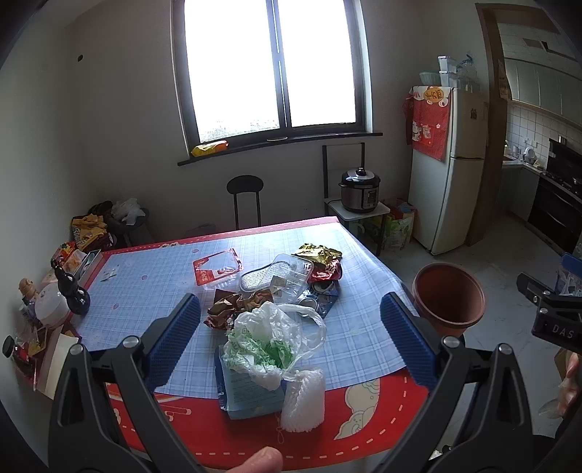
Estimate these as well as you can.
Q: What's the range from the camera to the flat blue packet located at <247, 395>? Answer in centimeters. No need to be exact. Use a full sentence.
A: Looking through the camera, the flat blue packet located at <247, 395> is about 33 cm away.
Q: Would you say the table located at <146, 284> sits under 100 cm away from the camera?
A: yes
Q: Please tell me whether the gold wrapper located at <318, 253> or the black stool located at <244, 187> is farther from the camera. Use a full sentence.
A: In this photo, of the gold wrapper located at <318, 253> and the black stool located at <244, 187>, the more distant one is the black stool.
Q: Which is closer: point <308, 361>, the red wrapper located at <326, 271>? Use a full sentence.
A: In the comparison between point <308, 361> and the red wrapper located at <326, 271>, the closer to the camera is point <308, 361>.
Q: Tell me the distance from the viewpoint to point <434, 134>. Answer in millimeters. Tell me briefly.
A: Looking through the camera, point <434, 134> is about 1321 mm away.
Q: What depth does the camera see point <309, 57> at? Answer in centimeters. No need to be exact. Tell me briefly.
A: Point <309, 57> is at a depth of 135 cm.
